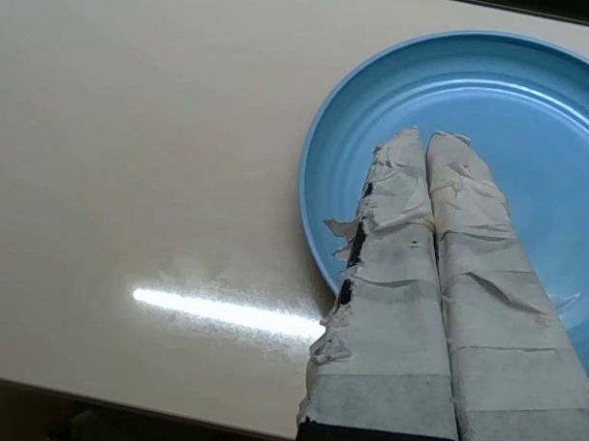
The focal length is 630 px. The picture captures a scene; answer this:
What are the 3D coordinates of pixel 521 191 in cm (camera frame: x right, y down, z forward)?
(11.7, -1.5, 31.1)

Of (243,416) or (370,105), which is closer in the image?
(243,416)

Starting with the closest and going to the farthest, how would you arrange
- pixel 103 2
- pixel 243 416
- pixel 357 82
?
1. pixel 243 416
2. pixel 357 82
3. pixel 103 2

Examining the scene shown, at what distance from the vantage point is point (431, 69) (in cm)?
33.8

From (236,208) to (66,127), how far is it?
0.336 feet

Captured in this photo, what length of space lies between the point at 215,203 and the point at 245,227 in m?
0.020

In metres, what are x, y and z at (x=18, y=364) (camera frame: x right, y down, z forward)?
(-0.116, 0.061, 0.286)

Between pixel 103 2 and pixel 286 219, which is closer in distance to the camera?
pixel 286 219

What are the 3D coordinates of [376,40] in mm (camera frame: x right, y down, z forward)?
(49, -107, 364)

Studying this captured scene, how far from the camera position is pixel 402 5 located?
14.84 inches

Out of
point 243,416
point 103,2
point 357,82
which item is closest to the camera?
point 243,416

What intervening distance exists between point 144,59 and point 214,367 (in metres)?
0.180

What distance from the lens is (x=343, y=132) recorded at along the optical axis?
1.052 feet

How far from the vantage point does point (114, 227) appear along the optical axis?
314mm

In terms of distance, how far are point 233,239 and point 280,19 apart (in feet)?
0.476

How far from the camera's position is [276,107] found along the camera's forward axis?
1.128 ft

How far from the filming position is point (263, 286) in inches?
11.72

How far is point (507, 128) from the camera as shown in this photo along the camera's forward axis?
0.328 metres

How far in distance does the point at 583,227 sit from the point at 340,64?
161mm

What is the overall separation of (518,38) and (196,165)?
0.614 ft

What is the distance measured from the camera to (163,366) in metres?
0.283

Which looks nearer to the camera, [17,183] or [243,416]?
[243,416]

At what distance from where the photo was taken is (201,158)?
33.0 cm
